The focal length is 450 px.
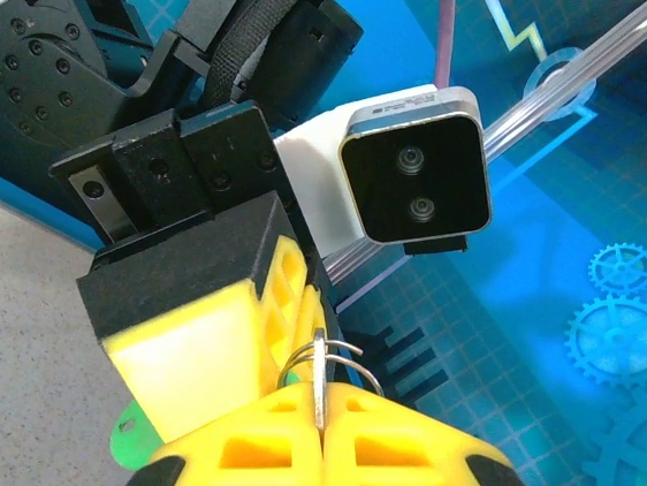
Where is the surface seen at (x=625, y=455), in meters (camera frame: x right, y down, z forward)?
(0.352, 0.247, 0.527)

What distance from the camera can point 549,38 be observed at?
30.02 inches

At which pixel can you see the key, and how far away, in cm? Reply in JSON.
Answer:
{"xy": [318, 388], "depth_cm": 8.0}

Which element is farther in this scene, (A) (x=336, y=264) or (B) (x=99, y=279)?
(A) (x=336, y=264)

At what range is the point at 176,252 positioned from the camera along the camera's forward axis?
11.6 cm

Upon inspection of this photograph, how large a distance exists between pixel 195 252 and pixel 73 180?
0.050 metres

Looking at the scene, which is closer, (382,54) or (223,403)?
(223,403)

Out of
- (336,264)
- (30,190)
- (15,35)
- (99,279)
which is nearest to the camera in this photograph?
(99,279)

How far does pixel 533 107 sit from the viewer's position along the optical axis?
81.6cm

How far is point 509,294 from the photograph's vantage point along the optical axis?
0.709 meters

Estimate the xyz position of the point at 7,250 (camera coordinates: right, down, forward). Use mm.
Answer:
(-405, 10, 567)

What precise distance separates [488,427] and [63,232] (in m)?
0.692

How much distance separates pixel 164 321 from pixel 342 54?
0.156 m

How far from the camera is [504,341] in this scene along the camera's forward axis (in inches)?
26.65

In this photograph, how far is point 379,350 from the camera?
80.3cm

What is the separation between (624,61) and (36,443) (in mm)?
1024

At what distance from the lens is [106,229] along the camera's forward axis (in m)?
0.139

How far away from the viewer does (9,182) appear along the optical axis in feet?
2.178
